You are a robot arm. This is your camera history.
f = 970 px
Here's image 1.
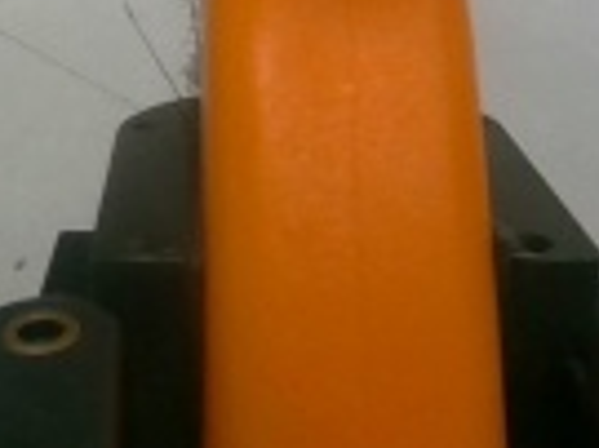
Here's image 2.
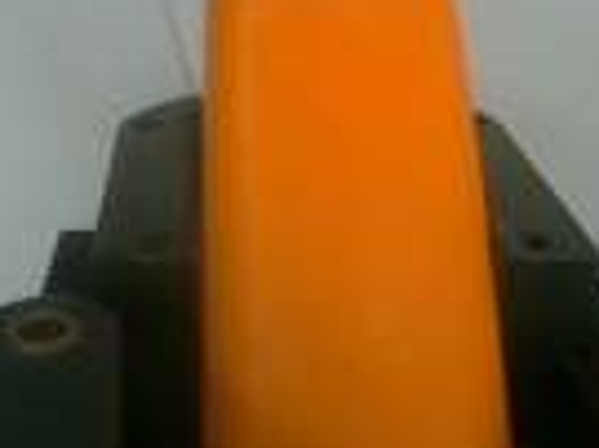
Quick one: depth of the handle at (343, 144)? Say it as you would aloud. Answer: Three inches
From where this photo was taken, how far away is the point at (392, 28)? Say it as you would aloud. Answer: Three inches
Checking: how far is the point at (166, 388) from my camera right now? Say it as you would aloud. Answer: Three inches
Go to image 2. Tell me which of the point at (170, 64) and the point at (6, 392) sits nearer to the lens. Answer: The point at (6, 392)
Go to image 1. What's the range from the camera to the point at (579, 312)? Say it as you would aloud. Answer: Three inches
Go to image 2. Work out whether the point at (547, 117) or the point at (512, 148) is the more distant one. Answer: The point at (547, 117)
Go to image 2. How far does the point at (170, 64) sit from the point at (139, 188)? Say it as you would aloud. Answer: Four inches
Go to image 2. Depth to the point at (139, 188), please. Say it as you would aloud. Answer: Three inches
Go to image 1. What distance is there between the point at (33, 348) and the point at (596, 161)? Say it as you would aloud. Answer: Six inches
